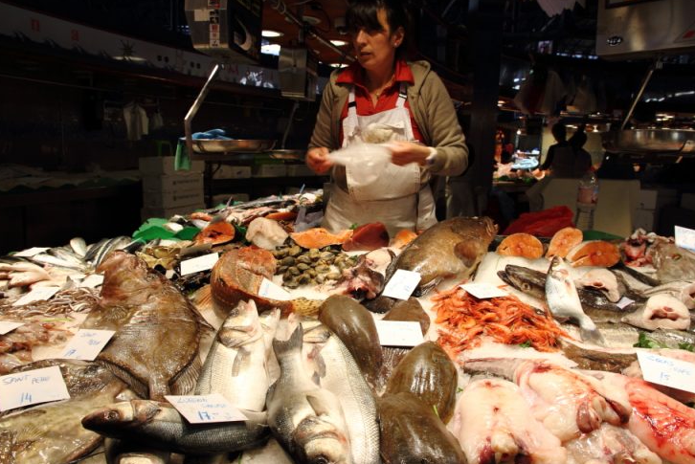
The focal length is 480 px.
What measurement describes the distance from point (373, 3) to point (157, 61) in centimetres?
589

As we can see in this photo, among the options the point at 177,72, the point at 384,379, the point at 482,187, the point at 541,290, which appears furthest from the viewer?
the point at 177,72

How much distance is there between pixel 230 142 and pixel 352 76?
1057 millimetres

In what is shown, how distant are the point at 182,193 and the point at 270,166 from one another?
6.66 ft

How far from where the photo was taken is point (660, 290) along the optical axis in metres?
2.44

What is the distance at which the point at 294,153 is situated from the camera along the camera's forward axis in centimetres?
350

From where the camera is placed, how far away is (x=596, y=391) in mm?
1494

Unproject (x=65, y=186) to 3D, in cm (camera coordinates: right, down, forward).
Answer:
(-377, -61, 646)

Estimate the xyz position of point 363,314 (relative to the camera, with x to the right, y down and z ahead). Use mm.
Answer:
(62, 326, 1916)

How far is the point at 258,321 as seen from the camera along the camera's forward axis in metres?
1.78

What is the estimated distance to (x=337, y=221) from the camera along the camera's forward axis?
3.74m

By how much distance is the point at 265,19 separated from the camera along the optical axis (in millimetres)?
4616

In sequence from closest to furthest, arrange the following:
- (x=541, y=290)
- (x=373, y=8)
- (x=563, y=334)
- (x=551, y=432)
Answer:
(x=551, y=432), (x=563, y=334), (x=541, y=290), (x=373, y=8)

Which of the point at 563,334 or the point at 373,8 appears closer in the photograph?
the point at 563,334

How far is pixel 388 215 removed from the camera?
3635 millimetres

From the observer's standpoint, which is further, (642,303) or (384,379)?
(642,303)

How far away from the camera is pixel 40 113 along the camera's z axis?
6921 mm

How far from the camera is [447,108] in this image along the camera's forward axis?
3.45 m

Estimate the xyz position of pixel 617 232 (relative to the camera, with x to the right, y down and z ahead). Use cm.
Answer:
(291, 1, 522)

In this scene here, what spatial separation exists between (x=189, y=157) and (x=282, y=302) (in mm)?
1502

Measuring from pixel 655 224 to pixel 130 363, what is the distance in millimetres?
7184

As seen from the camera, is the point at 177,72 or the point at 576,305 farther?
the point at 177,72

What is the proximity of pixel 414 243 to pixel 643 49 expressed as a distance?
6.91ft
